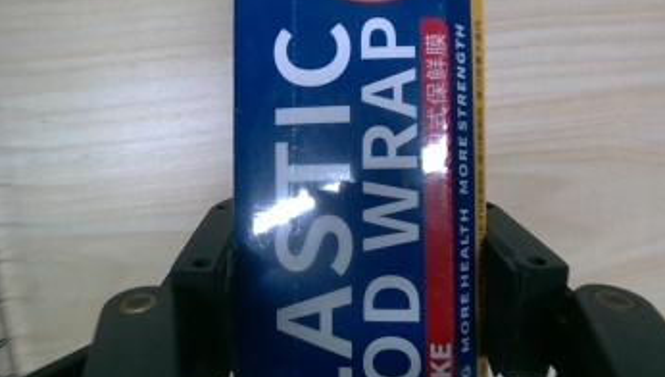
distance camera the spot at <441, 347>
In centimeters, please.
8cm

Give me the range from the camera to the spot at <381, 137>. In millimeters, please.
78mm

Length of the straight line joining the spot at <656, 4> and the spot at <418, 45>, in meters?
0.14m

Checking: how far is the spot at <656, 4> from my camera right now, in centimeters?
17cm

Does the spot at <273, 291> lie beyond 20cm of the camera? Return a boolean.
false

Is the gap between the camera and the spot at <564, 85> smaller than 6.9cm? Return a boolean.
false

